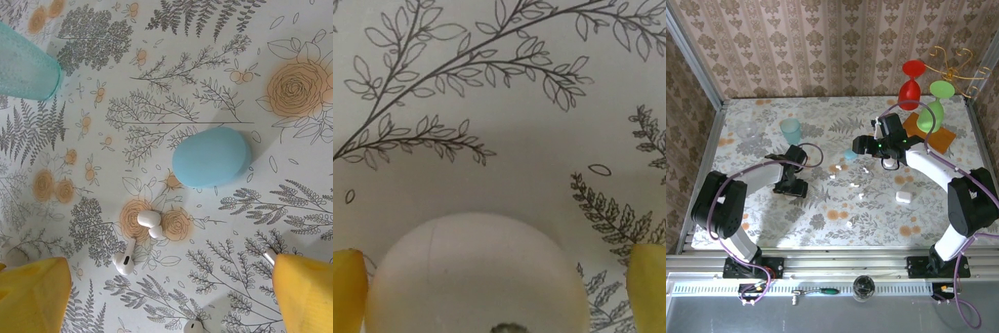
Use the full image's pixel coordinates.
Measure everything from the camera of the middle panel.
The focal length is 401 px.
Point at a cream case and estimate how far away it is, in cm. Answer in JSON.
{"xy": [477, 289], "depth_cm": 7.4}
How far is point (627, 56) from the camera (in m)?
0.080
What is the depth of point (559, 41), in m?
0.080
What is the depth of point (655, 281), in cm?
7.7
